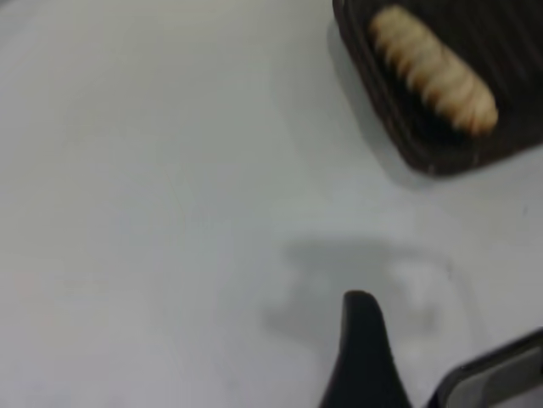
approx. length of the bread at [433, 68] (centimeters): 14.3
the bread at [433, 68] distance from lens (centimeters): 43.4
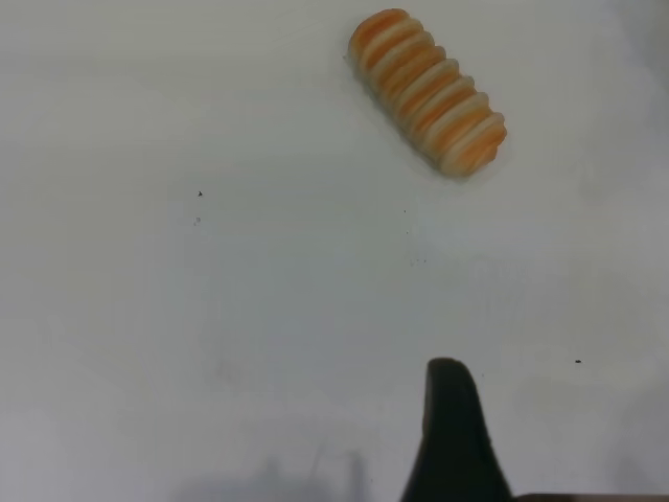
the bread at [428, 89] distance from lens (centimeters): 47.2
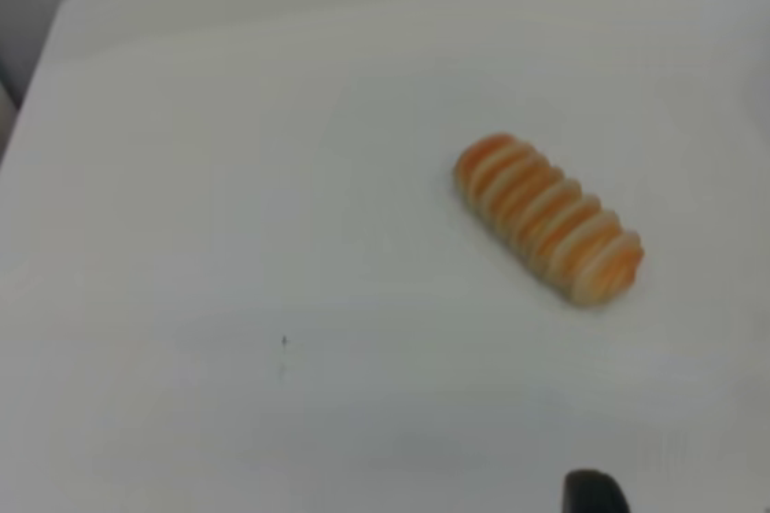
the bread at [548, 220] distance from lens (centimeters): 53.2
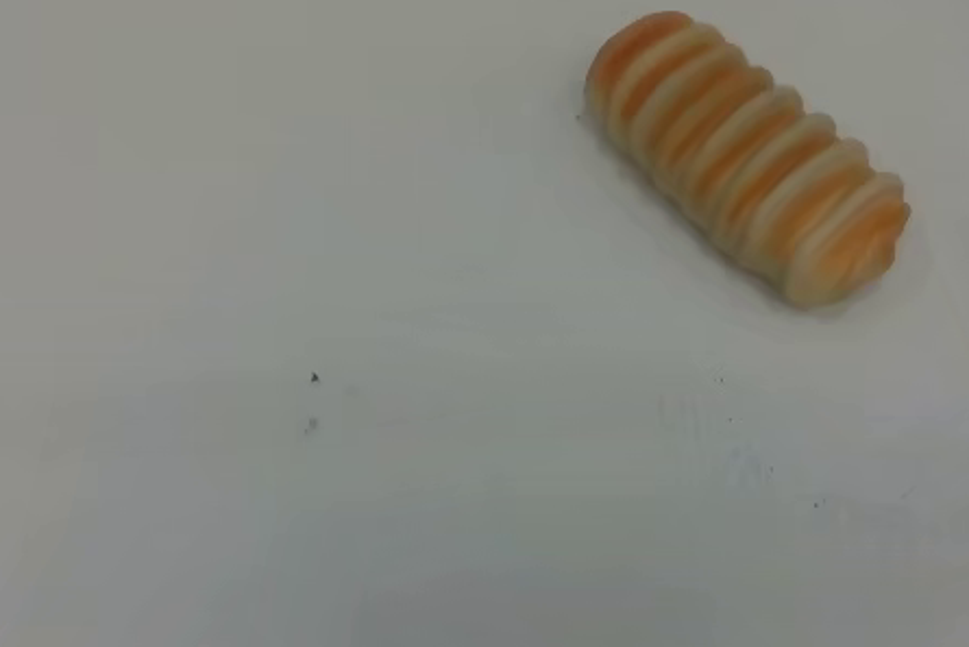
the bread at [750, 157] distance from lens (centimeters): 50.1
